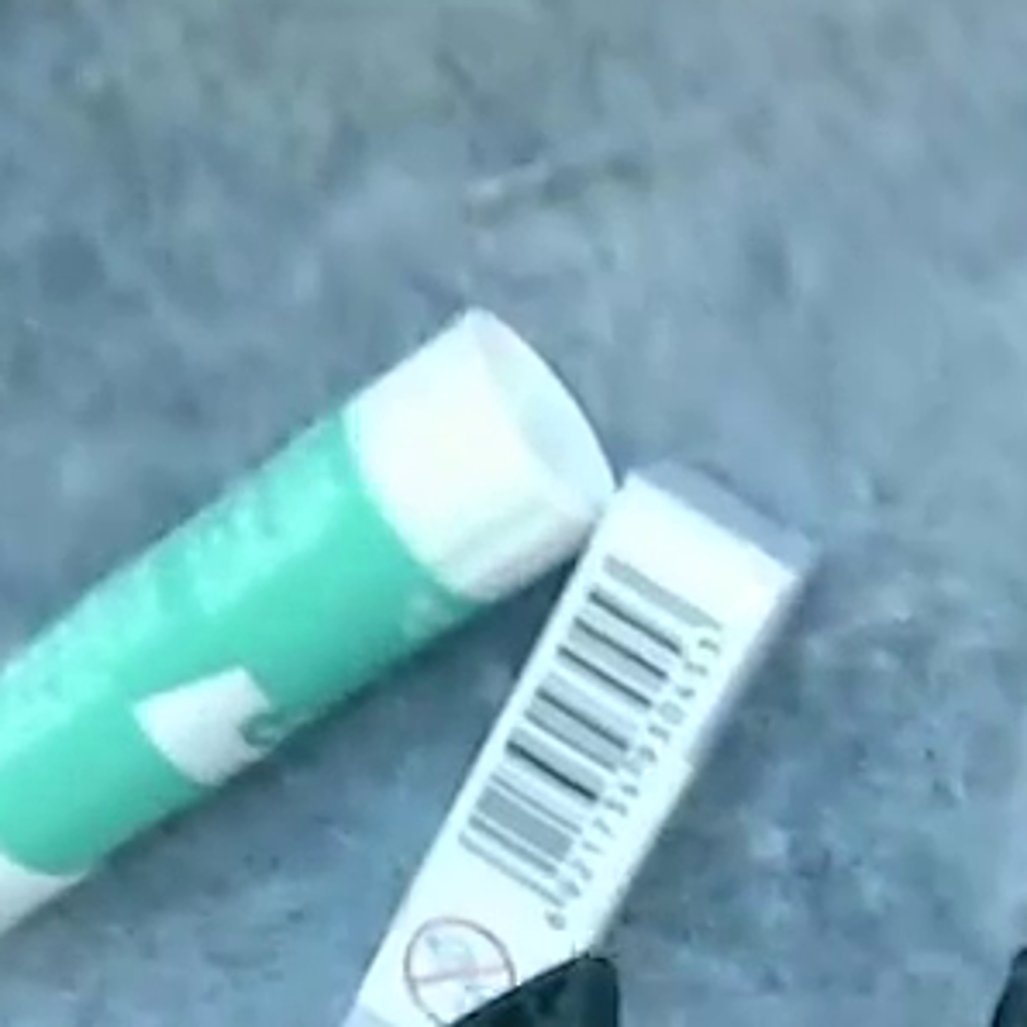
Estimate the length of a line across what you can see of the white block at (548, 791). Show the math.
Real size ≈ 1.6 cm
Endpoints: (478, 755), (652, 845)
Size in the image = √((652 − 478)² + (845 − 755)²) = 196 px
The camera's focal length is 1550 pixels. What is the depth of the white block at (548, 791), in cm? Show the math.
Depth = focal length × real size / size in the image = 1550 × 1.6 / 196 = 12.7 cm
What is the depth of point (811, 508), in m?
0.131
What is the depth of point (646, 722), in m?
0.122
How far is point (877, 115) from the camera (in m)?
0.123
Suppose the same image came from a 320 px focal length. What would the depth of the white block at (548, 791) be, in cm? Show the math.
Depth = focal length × real size / size in the image = 320 × 1.6 / 196 = 2.6 cm
